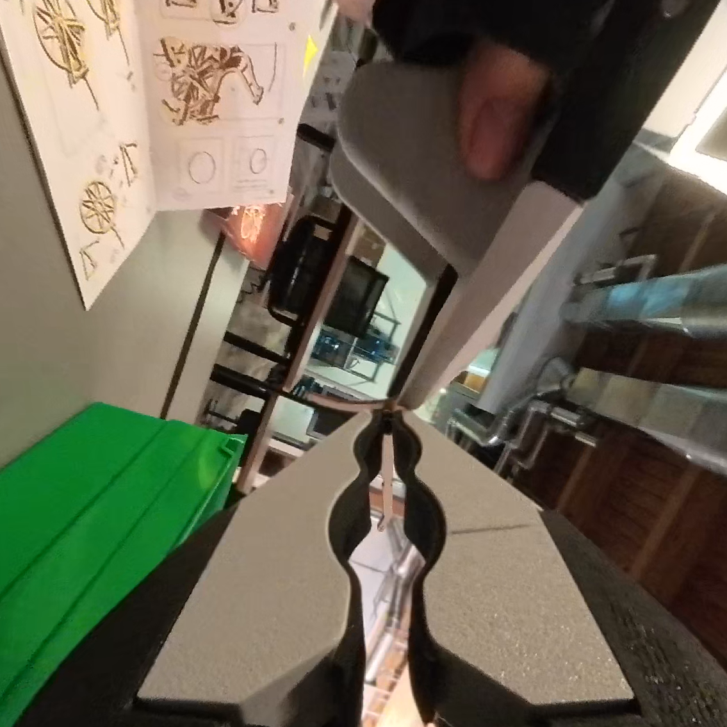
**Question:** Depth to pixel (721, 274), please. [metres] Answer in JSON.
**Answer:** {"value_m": 3.100}

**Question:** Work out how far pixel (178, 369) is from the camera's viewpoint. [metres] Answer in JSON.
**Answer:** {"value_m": 0.545}

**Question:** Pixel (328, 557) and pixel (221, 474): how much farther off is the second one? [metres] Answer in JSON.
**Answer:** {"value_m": 0.237}

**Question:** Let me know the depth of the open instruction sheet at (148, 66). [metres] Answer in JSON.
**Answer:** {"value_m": 0.294}

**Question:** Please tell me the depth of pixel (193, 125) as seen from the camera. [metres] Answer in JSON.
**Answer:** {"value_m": 0.328}

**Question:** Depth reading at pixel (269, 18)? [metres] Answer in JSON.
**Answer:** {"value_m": 0.302}

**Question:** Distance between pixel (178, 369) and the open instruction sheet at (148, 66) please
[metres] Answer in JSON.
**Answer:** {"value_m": 0.307}

